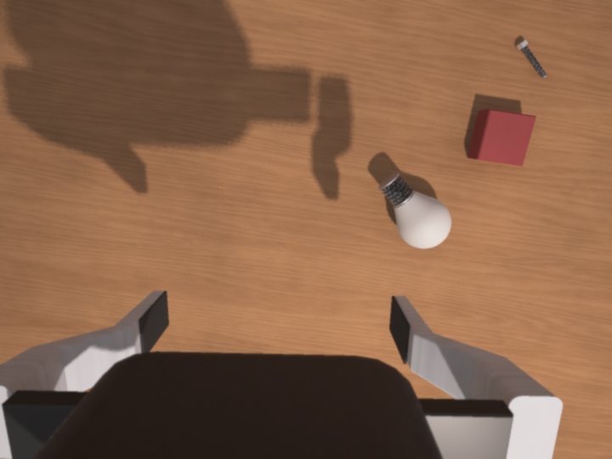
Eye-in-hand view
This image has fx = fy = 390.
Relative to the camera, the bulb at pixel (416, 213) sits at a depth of 20 centimetres.
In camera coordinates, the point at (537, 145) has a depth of 22 centimetres.
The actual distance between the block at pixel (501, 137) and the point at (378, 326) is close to 13 centimetres.
